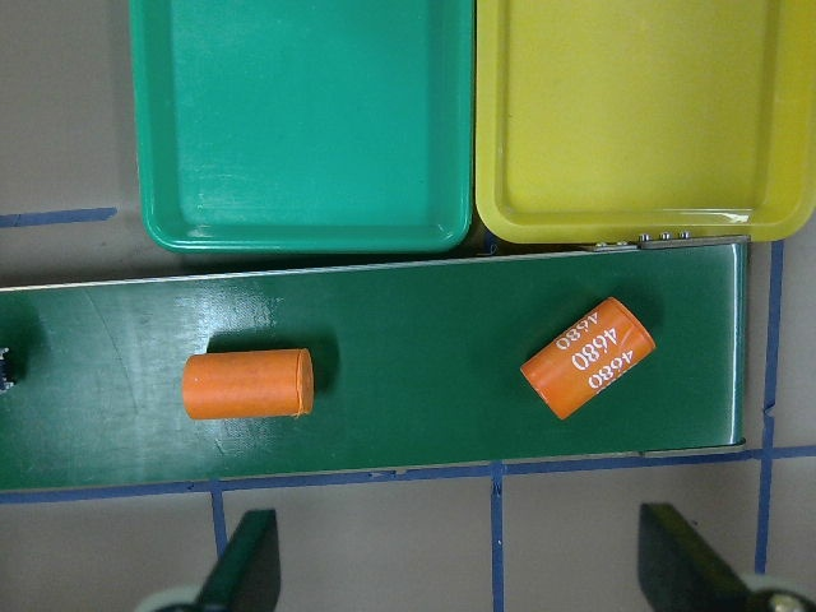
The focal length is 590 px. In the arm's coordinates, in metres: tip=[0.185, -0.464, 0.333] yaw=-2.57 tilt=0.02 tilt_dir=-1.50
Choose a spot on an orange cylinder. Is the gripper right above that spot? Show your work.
Orange cylinder: at (602, 347)
Where the gripper would land: (425, 350)
Gap right in the picture ≈ 0.119 m
Gap up in the picture ≈ 0.004 m
Picture right, in the arm's axes = (cos(yaw), sin(yaw)) = (cos(-2.57), sin(-2.57)) = (-0.841, -0.541)
Picture up, in the arm's axes = (-sin(yaw), cos(yaw)) = (0.541, -0.841)
Move = gap right × picture right + gap up × picture up = 0.119 × (-0.841, -0.541) + 0.004 × (0.541, -0.841) = (-0.098, -0.068) m
Goal = tip + move = (0.185, -0.464) + (-0.098, -0.068) = (0.087, -0.532) m
Distance to move = √((-0.098)² + (-0.068)²) = 0.119 m
Lined up (within 0.02 m)? 0.119 ≥ 0.02, so no
